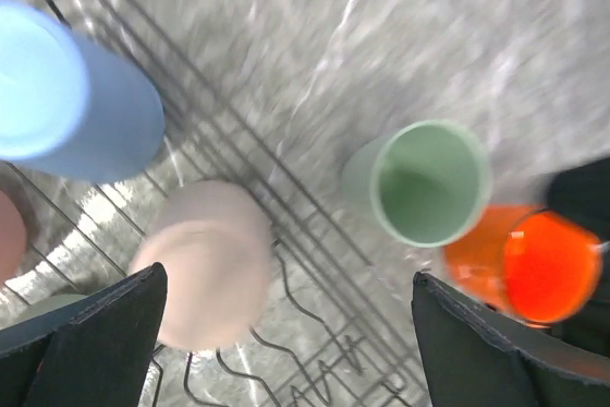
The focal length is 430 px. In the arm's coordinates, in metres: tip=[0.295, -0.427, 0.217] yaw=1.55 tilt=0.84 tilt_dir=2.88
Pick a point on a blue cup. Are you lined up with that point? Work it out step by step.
Blue cup: at (53, 105)
Spot straight below the gripper: (267, 259)
Error right in the image: about -0.086 m
Error up in the image: about 0.063 m
Image right, in the arm's axes = (cos(yaw), sin(yaw)) = (cos(1.55), sin(1.55)) = (0.021, 1.000)
Image up, in the arm's axes = (-sin(yaw), cos(yaw)) = (-1.000, 0.021)
Move = error right * image right + error up * image up = -0.086 * (0.021, 1.000) + 0.063 * (-1.000, 0.021) = (-0.065, -0.085) m
New position = tip + move = (0.295, -0.427) + (-0.065, -0.085) = (0.230, -0.512) m
Length of the move = sqrt((-0.065)^2 + (-0.085)^2) = 0.107 m
Lined up (within 0.02 m)? 0.107 >= 0.02, so no
